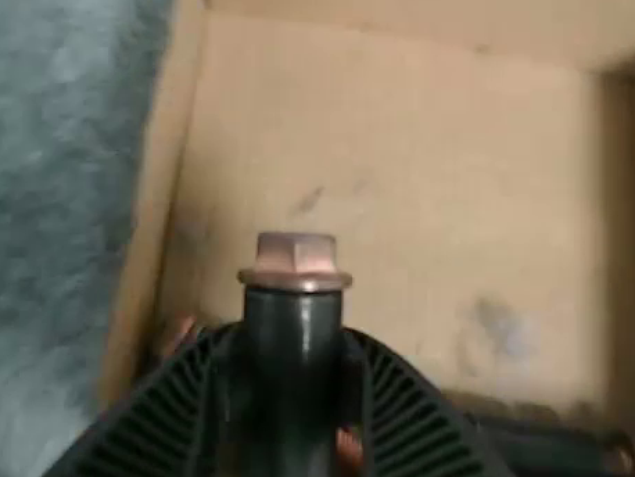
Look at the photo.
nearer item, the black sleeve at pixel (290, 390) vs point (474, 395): the black sleeve at pixel (290, 390)
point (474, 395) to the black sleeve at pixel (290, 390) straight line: 10 centimeters
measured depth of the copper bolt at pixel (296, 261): 11 centimeters
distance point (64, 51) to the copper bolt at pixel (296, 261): 14 centimeters
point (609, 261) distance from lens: 21 centimeters
